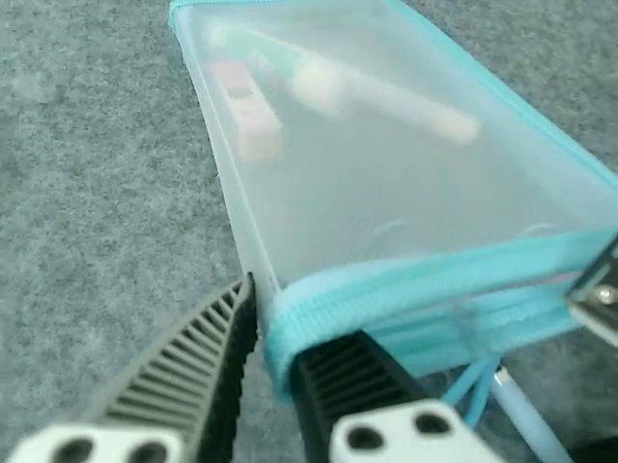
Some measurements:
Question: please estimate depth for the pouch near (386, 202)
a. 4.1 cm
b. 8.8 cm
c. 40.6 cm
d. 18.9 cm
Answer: d

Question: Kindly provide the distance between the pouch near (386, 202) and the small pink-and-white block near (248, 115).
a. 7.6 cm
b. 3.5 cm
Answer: a

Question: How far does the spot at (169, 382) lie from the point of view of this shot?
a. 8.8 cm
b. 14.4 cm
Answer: a

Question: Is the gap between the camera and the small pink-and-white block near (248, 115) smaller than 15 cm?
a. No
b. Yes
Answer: a

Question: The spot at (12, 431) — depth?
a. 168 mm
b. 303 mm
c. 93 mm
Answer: a

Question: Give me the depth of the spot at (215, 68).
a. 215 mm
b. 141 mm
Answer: a

